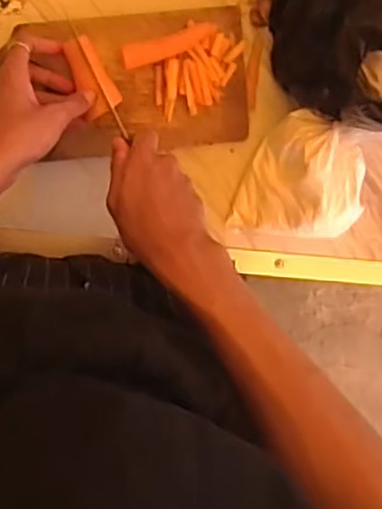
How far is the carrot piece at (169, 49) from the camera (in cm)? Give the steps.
Edge pixels: (122, 60), (217, 30)
Actual span ≈ 9.3 cm
Span in the image = √((217 − 122)² + (60 − 30)²) = 100 px
Focal length ≈ 670 px
Depth = focal length × actual span / span in the image = 670 × 9.3 / 100 = 62.3 cm
